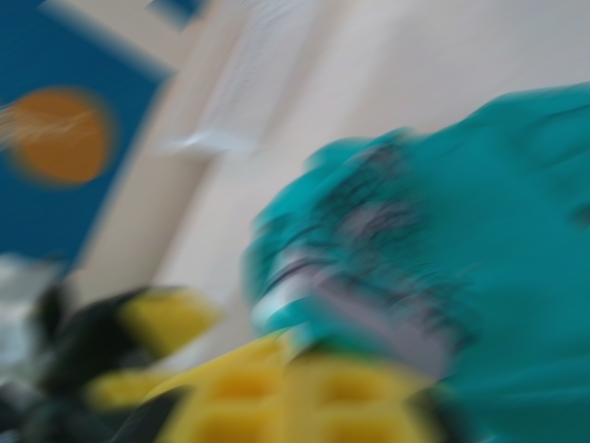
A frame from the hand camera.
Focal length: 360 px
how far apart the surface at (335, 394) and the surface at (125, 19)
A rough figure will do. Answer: 29 in.
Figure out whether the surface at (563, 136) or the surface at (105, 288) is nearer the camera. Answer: The surface at (563, 136).
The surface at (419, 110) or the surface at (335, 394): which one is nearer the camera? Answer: The surface at (335, 394).
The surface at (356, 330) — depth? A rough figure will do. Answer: 3 in.
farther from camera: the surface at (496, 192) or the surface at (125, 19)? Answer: The surface at (125, 19).
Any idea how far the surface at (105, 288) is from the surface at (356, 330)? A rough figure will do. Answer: 29 in.
